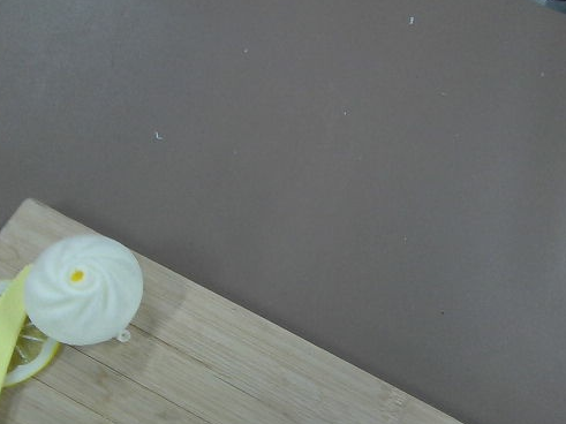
[request] Camera-wise, the surface at column 239, row 0 or the surface at column 492, row 282, which is closer? Return JSON.
[reply] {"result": "surface at column 492, row 282"}
[request] Find the distance between the surface at column 261, row 338 and the camera. (Unit: cm) Return JSON.
[reply] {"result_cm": 29.8}
[request] What's nearer the camera in this picture, the surface at column 345, row 210 or the surface at column 122, row 353? Return JSON.
[reply] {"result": "surface at column 122, row 353"}
[request] What's the distance from my viewpoint to the surface at column 47, row 266? (Unit: cm) Return JSON.
[reply] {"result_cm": 26.7}
[request] Guess how far the surface at column 536, row 409 is from the lens. (Unit: cm) Return JSON.
[reply] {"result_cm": 31.0}
